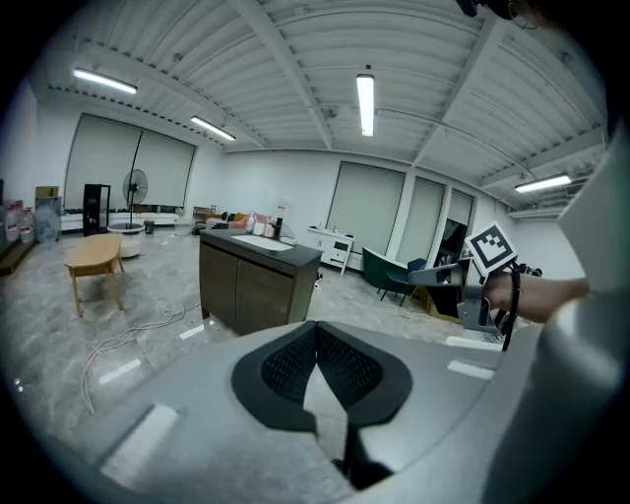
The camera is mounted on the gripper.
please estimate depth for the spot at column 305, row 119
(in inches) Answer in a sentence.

The distance from the camera to the spot at column 305, row 119 is 93.4 inches.

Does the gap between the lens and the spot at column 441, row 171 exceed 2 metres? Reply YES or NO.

YES

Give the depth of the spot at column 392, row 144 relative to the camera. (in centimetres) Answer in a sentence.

The spot at column 392, row 144 sits 252.2 centimetres from the camera.

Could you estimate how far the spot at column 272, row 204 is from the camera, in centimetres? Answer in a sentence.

From the viewpoint of this photo, the spot at column 272, row 204 is 390.9 centimetres away.

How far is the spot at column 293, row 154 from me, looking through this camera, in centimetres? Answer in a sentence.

Relative to the camera, the spot at column 293, row 154 sits at a depth of 361.5 centimetres.

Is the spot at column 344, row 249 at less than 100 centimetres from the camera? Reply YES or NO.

NO

